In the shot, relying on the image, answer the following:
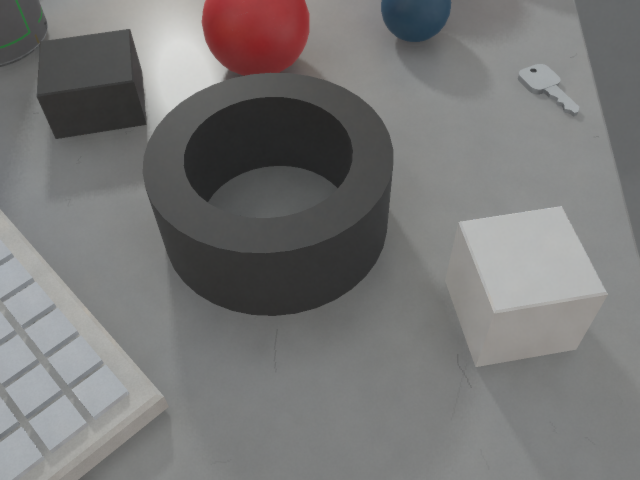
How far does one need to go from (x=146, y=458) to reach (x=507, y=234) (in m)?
0.171

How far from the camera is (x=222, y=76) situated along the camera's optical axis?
413mm

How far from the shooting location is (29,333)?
28.7 centimetres

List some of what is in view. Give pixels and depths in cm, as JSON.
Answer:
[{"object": "block", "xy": [91, 84], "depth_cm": 36.1}, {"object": "key", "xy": [546, 85], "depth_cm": 39.7}]

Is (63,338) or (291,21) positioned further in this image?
(291,21)

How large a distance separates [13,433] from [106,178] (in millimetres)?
149

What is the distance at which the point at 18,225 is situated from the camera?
0.345 metres

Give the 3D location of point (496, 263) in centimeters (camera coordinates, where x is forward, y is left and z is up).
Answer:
(26.9, -7.0, -0.9)

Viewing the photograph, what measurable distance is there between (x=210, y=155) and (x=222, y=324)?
86mm

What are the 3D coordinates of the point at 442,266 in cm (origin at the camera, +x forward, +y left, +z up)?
(32.4, -5.8, -1.3)

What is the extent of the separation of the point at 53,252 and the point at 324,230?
5.69 inches

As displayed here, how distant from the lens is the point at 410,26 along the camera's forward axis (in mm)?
405

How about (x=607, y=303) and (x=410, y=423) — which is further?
(x=607, y=303)

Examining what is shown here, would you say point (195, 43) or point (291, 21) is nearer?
point (291, 21)

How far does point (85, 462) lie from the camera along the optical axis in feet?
0.853

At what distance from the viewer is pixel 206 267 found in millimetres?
290

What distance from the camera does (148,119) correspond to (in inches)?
15.40

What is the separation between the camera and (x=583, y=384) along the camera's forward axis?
0.286 m
